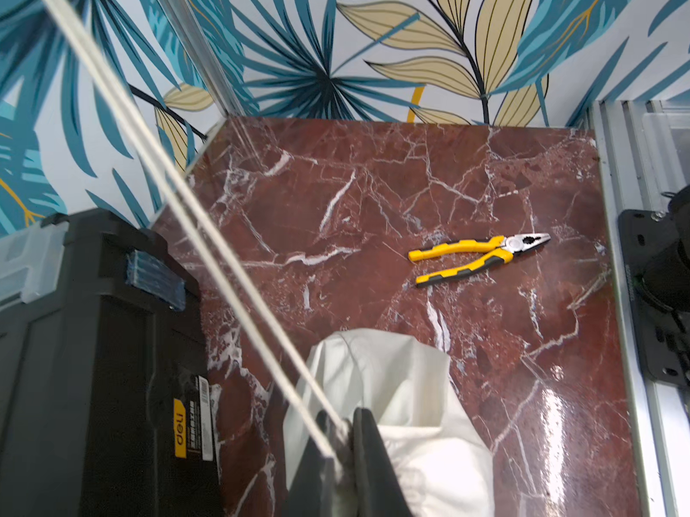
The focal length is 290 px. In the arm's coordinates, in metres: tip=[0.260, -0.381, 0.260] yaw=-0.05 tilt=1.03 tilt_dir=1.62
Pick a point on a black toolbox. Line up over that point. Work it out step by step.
Black toolbox: at (72, 404)
Going straight down, the gripper lands at: (343, 421)
Offset right in the picture: about -0.209 m
Offset up in the picture: about 0.017 m
Picture right, in the arm's axes = (cos(yaw), sin(yaw)) = (cos(-0.05), sin(-0.05)) = (0.999, -0.050)
Picture up, in the arm's axes = (-sin(yaw), cos(yaw)) = (0.050, 0.999)
Move = offset right * picture right + offset up * picture up = -0.209 * (0.999, -0.050) + 0.017 * (0.050, 0.999) = (-0.208, 0.027) m
New position = tip + move = (0.260, -0.381) + (-0.208, 0.027) = (0.052, -0.354) m
Distance to move = sqrt((-0.208)^2 + 0.027^2) = 0.210 m
Lined up to begin with (within 0.02 m)? 0.210 >= 0.02, so no
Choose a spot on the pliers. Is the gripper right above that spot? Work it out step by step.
Pliers: at (500, 248)
Going straight down, the gripper lands at: (343, 421)
Offset right in the picture: about 0.164 m
Offset up in the picture: about 0.196 m
Picture right, in the arm's axes = (cos(yaw), sin(yaw)) = (cos(-0.05), sin(-0.05)) = (0.999, -0.050)
Picture up, in the arm's axes = (-sin(yaw), cos(yaw)) = (0.050, 0.999)
Move = offset right * picture right + offset up * picture up = 0.164 * (0.999, -0.050) + 0.196 * (0.050, 0.999) = (0.174, 0.188) m
New position = tip + move = (0.260, -0.381) + (0.174, 0.188) = (0.434, -0.193) m
Distance to move = sqrt(0.174^2 + 0.188^2) = 0.256 m
Lined up (within 0.02 m)? 0.256 >= 0.02, so no
